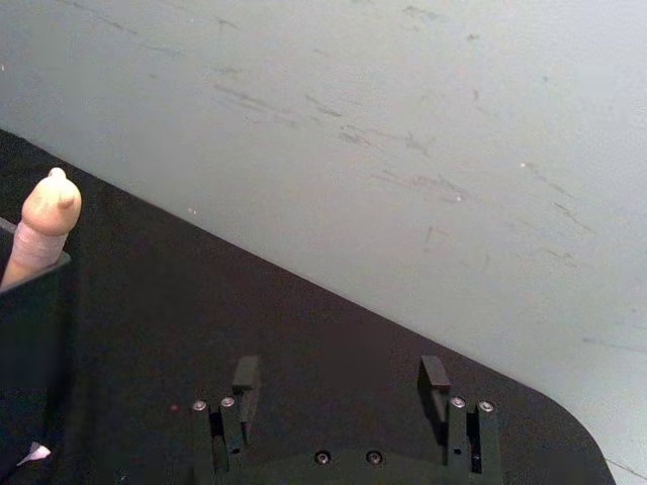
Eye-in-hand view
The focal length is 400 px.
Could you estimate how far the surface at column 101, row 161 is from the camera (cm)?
48.2
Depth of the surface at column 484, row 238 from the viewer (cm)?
38.9
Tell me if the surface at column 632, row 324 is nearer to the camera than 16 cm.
No
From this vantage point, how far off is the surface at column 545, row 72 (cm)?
32.6
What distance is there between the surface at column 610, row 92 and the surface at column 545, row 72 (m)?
0.053
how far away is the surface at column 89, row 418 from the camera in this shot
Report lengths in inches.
9.3
